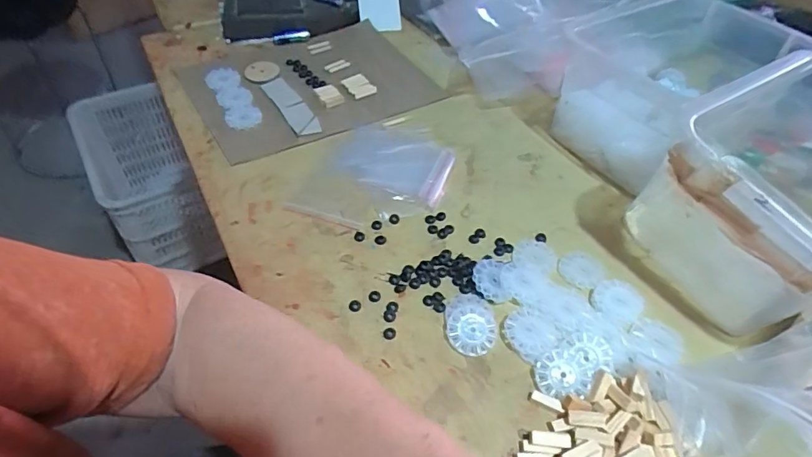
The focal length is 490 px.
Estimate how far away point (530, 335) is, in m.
0.394
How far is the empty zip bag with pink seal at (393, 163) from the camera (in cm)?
53.2
